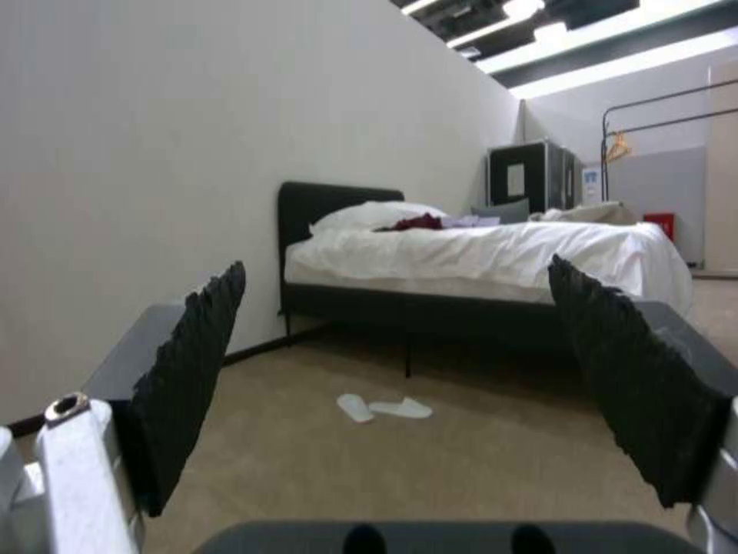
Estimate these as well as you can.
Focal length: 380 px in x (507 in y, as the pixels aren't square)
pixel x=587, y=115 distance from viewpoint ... 523.4 centimeters
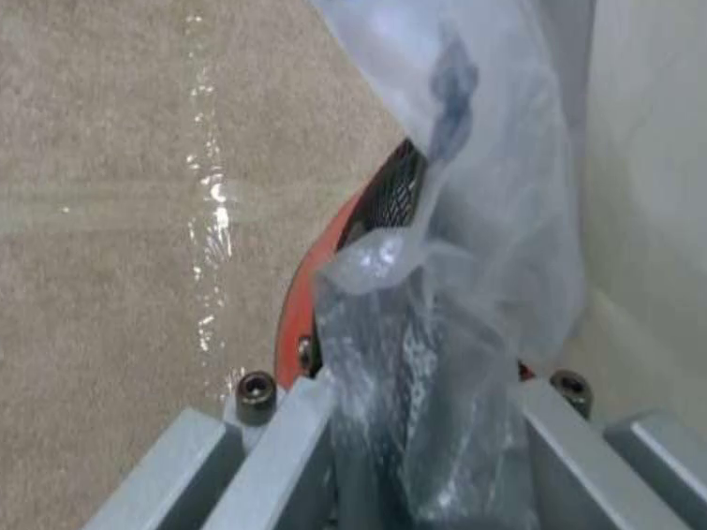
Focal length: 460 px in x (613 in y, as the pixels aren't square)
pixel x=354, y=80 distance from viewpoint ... 64.8 centimeters
